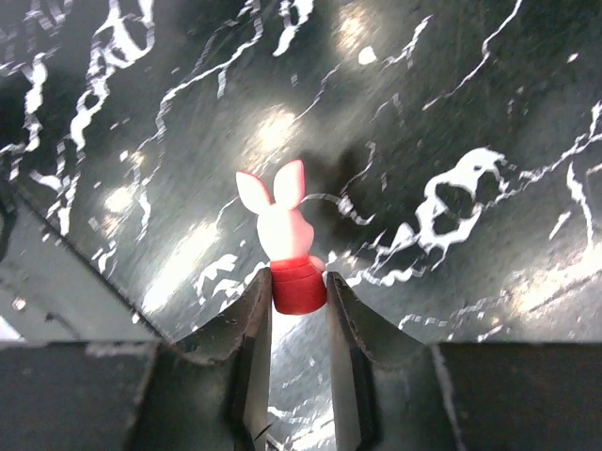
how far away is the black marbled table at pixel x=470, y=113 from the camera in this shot 13 cm.
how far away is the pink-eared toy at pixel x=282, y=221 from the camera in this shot 13 cm.
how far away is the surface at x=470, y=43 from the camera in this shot 12 cm.
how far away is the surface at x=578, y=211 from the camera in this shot 12 cm.
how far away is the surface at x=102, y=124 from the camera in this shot 19 cm.
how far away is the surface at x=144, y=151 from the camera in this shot 18 cm.
